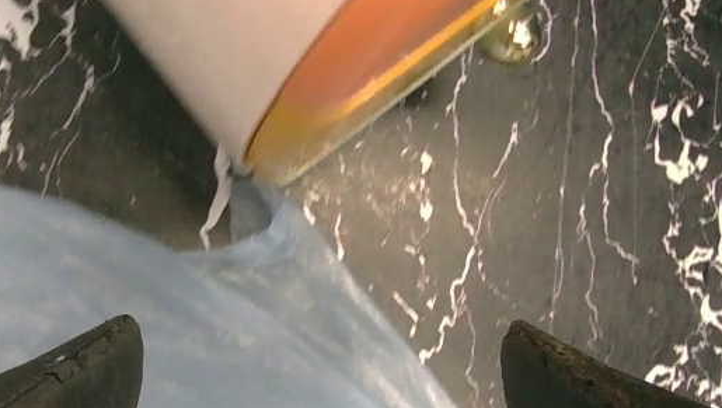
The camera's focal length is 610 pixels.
Prompt: In this image, which is closer: the point at (237, 358) or the point at (138, 115)?
Response: point at (237, 358)

Prompt: Which is at a greater distance from the camera, the point at (426, 331) or the point at (246, 253)?
Response: point at (426, 331)

Prompt: Camera-to-point at (488, 195) range in centimeters? Just the number.
Response: 28.8

Prompt: Check whether the distance from the camera to the point at (708, 104) is below 25 centimetres. Yes or no?
Response: no

Prompt: Between the point at (534, 157) and the point at (708, 104), how far is it in centimeters? Just the number.
Response: 10.0

Prompt: Is the point at (534, 157) out past 50 centimetres from the camera? Yes or no?
Response: no

Prompt: Not the pixel distance, the real one: how far is the point at (246, 253) from the point at (426, 331) in centimeters? Just the number.
Response: 9.7

